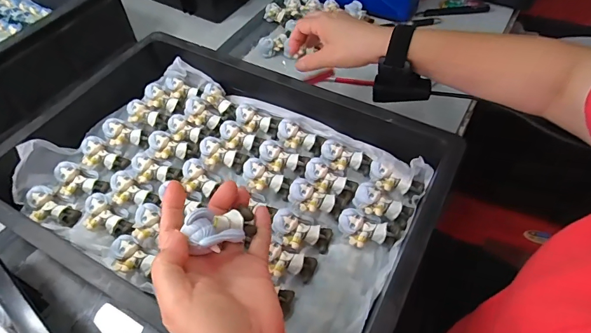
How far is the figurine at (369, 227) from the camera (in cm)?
39.9
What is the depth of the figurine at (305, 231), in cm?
40.2
